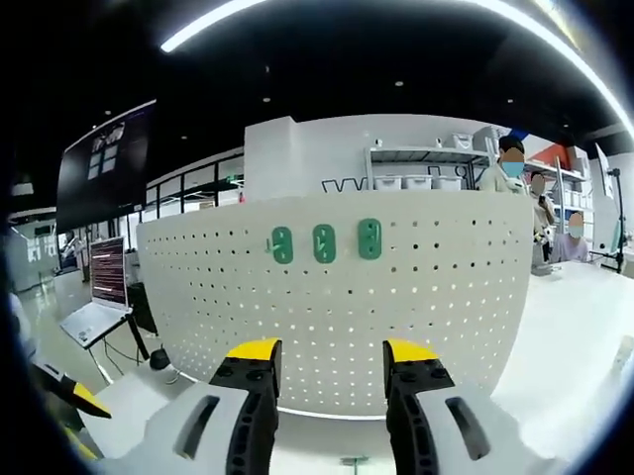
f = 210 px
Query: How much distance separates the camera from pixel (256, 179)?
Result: 103.5 inches.
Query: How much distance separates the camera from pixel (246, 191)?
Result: 104.7 inches.
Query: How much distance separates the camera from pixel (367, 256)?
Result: 9.1 inches.
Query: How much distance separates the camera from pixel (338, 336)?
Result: 9.9 inches.
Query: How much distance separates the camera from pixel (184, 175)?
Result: 145.4 inches.
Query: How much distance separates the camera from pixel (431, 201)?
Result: 8.4 inches.
